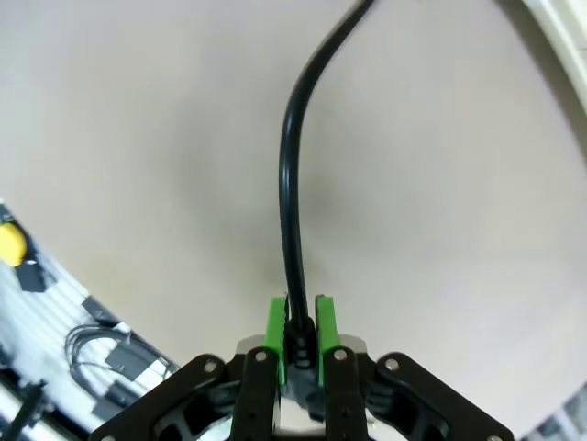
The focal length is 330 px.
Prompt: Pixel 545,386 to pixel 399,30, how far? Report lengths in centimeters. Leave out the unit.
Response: 46.0

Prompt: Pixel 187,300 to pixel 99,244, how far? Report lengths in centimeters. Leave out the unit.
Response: 8.6

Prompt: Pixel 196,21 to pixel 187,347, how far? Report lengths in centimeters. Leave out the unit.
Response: 26.0

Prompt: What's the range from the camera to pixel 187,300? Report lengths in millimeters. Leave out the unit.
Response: 257

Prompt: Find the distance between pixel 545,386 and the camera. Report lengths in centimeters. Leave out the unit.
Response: 32.3

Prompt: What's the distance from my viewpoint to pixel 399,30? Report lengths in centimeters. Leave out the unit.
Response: 18.5

